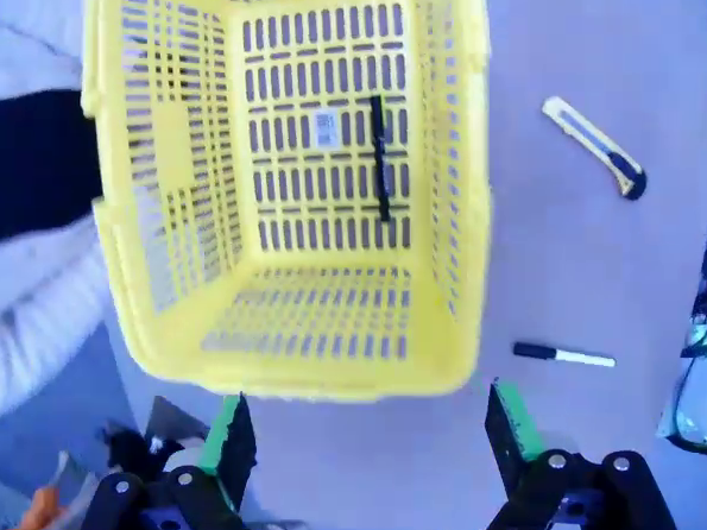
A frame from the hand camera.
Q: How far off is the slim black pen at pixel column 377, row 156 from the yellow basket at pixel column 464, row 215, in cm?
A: roughly 17.9 cm
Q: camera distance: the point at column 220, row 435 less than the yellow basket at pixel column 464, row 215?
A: Yes
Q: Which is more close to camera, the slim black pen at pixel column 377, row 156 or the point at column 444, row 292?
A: That would be the point at column 444, row 292.
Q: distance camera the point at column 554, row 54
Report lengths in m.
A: Somewhere near 0.357 m.
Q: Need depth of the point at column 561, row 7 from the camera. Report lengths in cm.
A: The depth is 33.9 cm.
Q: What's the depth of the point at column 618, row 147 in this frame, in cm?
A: Approximately 36.7 cm.
